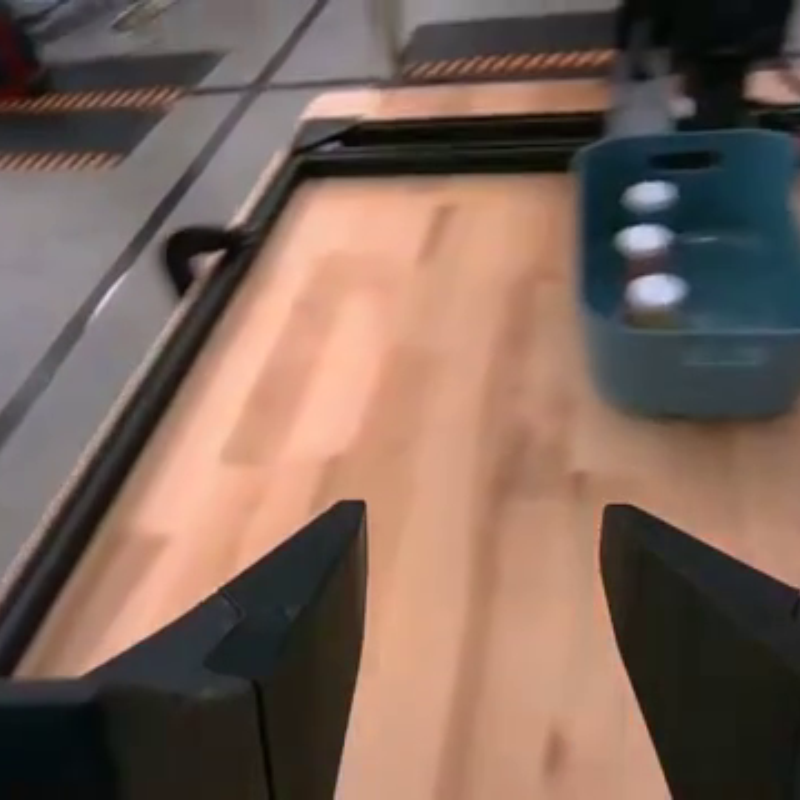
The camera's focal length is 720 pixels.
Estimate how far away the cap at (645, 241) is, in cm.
43.7
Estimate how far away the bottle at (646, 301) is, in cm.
39.7
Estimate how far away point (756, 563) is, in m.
0.361
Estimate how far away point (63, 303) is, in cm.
213.4
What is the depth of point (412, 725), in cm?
33.2
